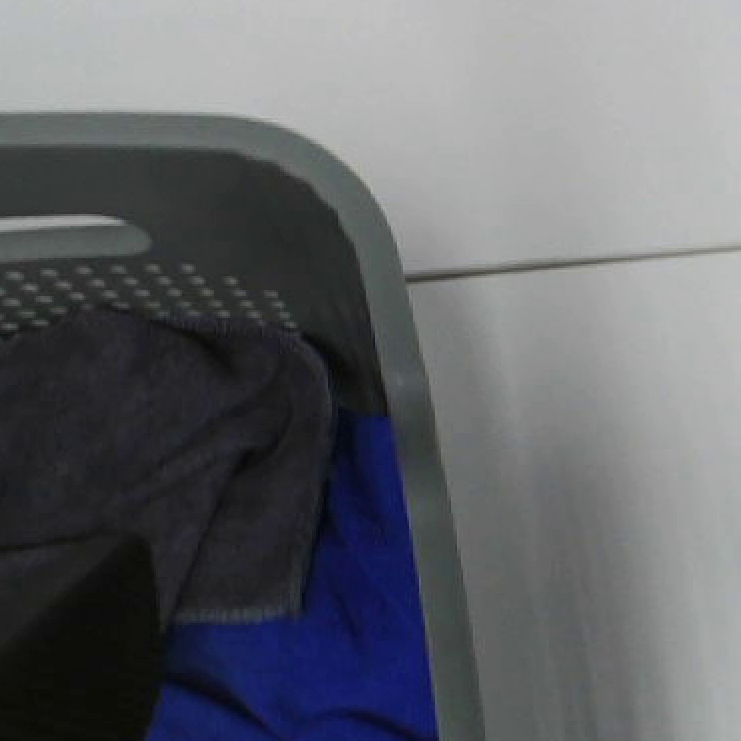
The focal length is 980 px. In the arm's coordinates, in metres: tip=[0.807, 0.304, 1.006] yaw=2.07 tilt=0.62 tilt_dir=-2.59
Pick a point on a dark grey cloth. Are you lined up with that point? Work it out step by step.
Dark grey cloth: pixel (62, 446)
Where the gripper would land if it went straight down: (504, 601)
Offset right in the picture ≈ -0.148 m
Offset up in the picture ≈ 0.049 m
Picture right, in the arm's axes = (cos(yaw), sin(yaw)) = (cos(2.07), sin(2.07)) = (-0.479, 0.878)
Picture up, in the arm's axes = (-sin(yaw), cos(yaw)) = (-0.878, -0.479)
Move = offset right × picture right + offset up × picture up = -0.148 × (-0.479, 0.878) + 0.049 × (-0.878, -0.479) = (0.028, -0.153) m
New position = tip + move = (0.807, 0.304) + (0.028, -0.153) = (0.835, 0.151) m
Length of the move = √(0.028² + (-0.153)²) = 0.156 m
Lined up (within 0.02 m)? 0.156 ≥ 0.02, so no
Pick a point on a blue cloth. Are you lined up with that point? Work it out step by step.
Blue cloth: pixel (302, 646)
Where the gripper would land if it went straight down: (504, 601)
Offset right in the picture ≈ -0.066 m
Offset up in the picture ≈ -0.015 m
Picture right, in the arm's axes = (cos(yaw), sin(yaw)) = (cos(2.07), sin(2.07)) = (-0.479, 0.878)
Picture up, in the arm's axes = (-sin(yaw), cos(yaw)) = (-0.878, -0.479)
Move = offset right × picture right + offset up × picture up = -0.066 × (-0.479, 0.878) + (-0.015) × (-0.878, -0.479) = (0.045, -0.051) m
New position = tip + move = (0.807, 0.304) + (0.045, -0.051) = (0.852, 0.253) m
Length of the move = √(0.045² + (-0.051)²) = 0.068 m
Lined up (within 0.02 m)? 0.068 ≥ 0.02, so no
